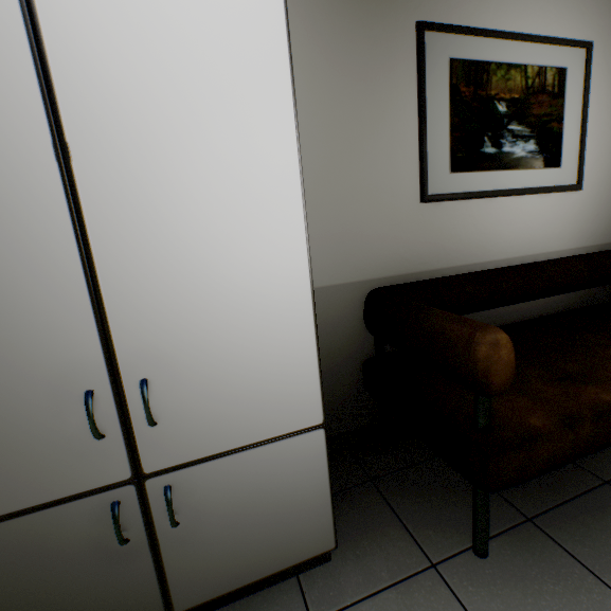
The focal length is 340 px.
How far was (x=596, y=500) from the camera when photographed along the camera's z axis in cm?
150

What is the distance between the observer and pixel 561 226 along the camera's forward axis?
2271 millimetres

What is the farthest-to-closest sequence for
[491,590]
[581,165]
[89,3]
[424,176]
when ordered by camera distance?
[581,165] → [424,176] → [491,590] → [89,3]

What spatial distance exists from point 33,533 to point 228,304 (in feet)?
2.70

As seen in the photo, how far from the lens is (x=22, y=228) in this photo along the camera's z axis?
2.75 feet

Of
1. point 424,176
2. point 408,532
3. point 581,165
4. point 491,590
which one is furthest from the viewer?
point 581,165

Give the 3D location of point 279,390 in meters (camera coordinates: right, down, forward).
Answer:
(-0.09, 0.28, 1.12)

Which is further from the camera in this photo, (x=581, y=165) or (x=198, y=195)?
(x=581, y=165)

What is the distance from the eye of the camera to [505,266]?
7.16 ft

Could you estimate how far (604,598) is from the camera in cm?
114

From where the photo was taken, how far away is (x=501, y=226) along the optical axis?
2.11 meters

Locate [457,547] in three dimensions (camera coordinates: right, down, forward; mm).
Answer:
(621, 983, 1372)

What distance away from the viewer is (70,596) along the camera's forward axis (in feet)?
3.43

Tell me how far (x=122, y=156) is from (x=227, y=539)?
4.01 feet

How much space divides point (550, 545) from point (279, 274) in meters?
1.52

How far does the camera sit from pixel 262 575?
124cm

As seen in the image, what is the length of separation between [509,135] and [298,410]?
6.74ft

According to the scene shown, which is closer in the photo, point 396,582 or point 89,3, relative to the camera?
point 89,3

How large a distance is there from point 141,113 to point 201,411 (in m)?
0.84

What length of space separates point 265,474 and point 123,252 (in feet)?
2.74

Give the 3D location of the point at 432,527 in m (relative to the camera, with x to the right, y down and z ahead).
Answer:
(0.56, 0.97, 1.47)

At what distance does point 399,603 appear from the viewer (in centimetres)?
121

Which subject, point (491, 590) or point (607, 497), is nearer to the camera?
point (491, 590)
